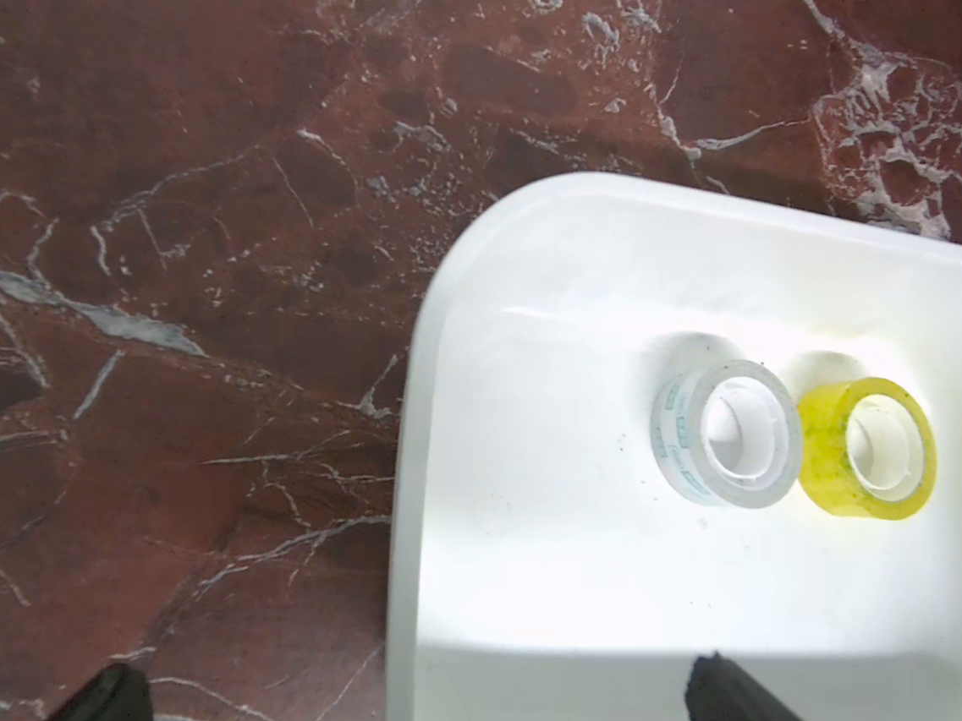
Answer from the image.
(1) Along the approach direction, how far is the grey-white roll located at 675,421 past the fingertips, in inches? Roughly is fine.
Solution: 4 inches.
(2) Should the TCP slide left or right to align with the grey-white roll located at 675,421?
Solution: Right.
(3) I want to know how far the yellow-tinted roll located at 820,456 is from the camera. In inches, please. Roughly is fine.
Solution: 8 inches.
